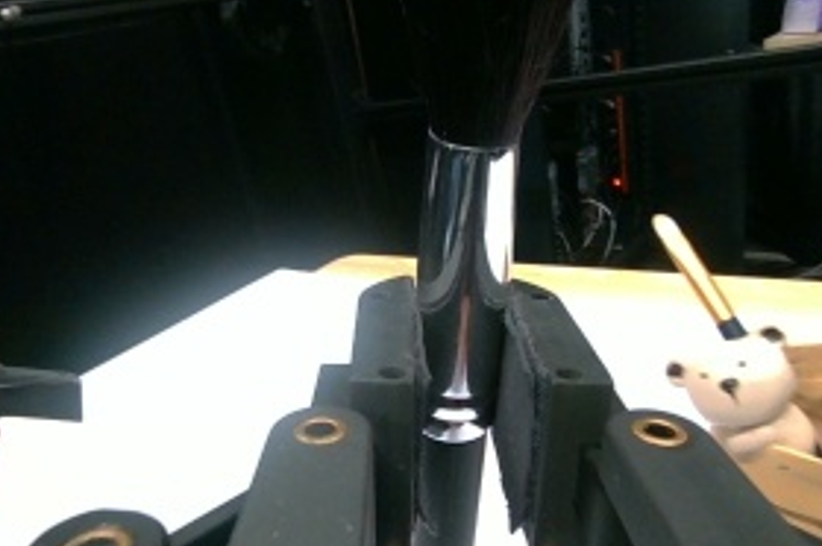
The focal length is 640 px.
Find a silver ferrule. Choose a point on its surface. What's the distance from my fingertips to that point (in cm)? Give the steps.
Where the fingertips would meet: at (448, 345), depth ≈ 11.2 cm
Silver ferrule: at (471, 174), depth ≈ 8.5 cm
Ahead = object depth - fingertip depth = 8.5 - 11.2 = -2.7 cm
Right of the fingertips ≈ 0.1 cm
Down from the fingertips ≈ -2.4 cm
Straight-line distance = sqrt(ahead^2 + right^2 + down^2) = sqrt((-2.7)^2 + 0.1^2 + (-2.4)^2) = 3.6 cm
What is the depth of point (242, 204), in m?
1.46
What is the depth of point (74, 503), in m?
0.37
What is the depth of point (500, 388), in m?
0.10
